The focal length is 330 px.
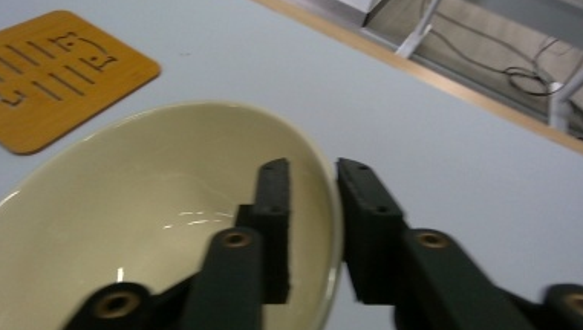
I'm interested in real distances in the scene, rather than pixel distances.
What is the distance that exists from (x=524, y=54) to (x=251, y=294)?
7.982 ft

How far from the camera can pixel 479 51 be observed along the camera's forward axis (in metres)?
1.879

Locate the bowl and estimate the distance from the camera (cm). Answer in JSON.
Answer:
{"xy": [153, 202], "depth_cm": 18.4}

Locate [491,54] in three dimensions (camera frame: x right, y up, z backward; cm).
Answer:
(112.5, 62.3, -188.8)

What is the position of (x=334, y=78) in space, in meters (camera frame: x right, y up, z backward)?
(0.046, 0.093, -0.359)

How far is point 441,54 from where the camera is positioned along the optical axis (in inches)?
69.98

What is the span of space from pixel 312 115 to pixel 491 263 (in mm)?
191

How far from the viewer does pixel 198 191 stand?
7.44 inches

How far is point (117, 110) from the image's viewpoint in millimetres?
273

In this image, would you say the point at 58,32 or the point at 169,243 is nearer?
the point at 169,243

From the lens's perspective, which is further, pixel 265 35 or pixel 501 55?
pixel 501 55

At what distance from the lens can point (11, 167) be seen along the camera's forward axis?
226 millimetres

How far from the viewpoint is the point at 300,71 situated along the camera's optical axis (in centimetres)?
35.6

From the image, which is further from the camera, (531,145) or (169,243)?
(531,145)

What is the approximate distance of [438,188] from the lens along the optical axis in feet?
0.957

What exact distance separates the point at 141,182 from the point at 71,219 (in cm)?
3.7

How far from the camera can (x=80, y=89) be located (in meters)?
0.277

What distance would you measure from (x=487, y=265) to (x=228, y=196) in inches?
8.08
